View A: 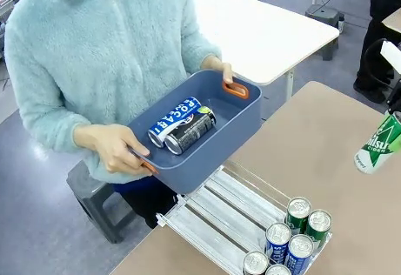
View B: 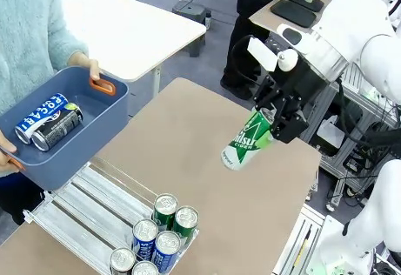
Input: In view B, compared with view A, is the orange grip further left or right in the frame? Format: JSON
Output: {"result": "left"}
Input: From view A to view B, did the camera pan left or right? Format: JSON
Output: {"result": "right"}
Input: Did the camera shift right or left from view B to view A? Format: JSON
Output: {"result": "left"}
